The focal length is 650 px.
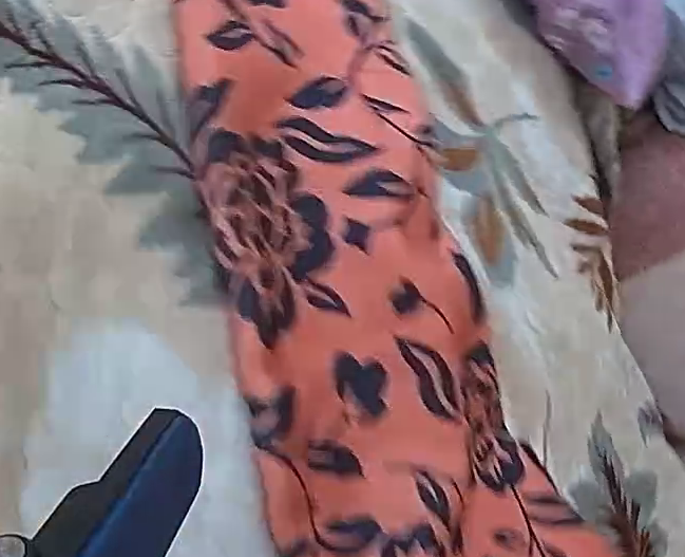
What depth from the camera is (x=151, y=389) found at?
0.175 metres

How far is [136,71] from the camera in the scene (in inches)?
7.74

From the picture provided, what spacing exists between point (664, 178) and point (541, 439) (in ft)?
0.919

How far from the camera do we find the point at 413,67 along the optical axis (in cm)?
32.4

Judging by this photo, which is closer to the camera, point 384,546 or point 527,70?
point 384,546

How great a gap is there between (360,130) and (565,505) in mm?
189

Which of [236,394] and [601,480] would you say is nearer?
[236,394]

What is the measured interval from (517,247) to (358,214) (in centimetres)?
16.0

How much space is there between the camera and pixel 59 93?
0.173 metres

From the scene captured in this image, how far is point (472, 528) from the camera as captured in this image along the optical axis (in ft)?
0.764

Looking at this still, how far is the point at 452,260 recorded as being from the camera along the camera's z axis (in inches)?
10.26

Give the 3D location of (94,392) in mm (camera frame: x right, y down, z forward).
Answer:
(-66, 30, 161)

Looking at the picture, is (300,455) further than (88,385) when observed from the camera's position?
Yes

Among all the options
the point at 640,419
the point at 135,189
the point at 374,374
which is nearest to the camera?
the point at 135,189

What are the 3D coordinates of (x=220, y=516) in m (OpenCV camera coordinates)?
(-0.038, 0.069, 0.180)

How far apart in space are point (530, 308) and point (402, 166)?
149 mm

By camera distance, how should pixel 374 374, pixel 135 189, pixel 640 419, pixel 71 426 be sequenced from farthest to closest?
pixel 640 419
pixel 374 374
pixel 135 189
pixel 71 426

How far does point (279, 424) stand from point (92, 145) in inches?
3.95

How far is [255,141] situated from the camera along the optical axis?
22.0cm

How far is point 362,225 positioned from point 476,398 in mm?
85

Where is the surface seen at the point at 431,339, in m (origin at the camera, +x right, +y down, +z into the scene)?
(0.033, 0.023, 0.241)

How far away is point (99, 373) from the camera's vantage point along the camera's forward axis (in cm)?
16.4

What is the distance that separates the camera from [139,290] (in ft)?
0.592
